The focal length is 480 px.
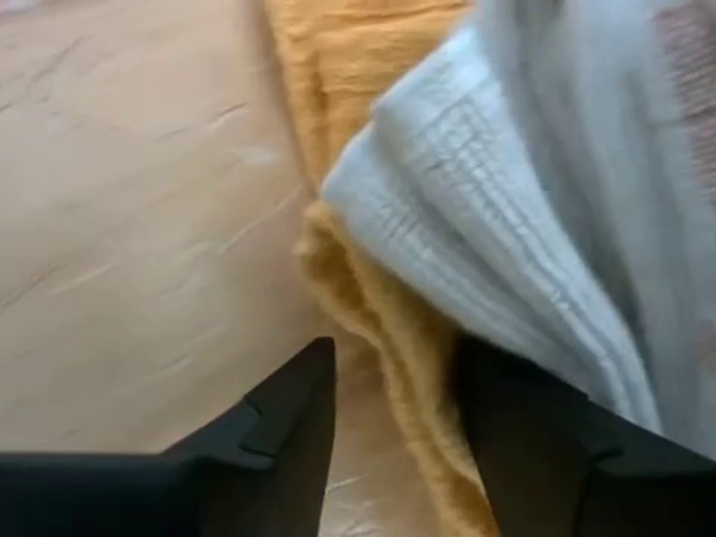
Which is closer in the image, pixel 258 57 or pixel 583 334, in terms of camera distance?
pixel 583 334

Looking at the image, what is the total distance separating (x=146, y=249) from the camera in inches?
3.81

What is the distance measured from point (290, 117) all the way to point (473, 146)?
0.170 ft

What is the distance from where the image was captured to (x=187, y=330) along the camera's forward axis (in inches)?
3.94

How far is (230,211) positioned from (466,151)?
0.05m

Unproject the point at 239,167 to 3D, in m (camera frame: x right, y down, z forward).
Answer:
(-0.027, -0.023, 0.109)

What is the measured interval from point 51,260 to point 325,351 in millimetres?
54

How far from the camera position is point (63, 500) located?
35 millimetres

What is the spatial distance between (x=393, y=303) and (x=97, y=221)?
6.0cm

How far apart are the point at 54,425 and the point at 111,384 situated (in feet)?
0.04

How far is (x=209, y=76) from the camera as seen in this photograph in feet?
0.35

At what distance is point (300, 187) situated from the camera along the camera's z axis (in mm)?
117

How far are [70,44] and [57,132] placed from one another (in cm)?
1.8

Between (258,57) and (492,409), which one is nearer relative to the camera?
(492,409)

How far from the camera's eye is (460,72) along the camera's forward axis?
3.32 inches

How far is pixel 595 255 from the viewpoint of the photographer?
0.10m

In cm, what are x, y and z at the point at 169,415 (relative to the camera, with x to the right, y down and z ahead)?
(-3.9, 3.0, 9.7)

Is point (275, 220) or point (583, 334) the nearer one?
point (583, 334)

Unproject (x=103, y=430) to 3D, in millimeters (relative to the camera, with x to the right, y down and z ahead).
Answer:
(-49, 31, 90)

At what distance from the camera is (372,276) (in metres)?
0.10

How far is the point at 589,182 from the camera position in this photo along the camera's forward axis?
0.10 m
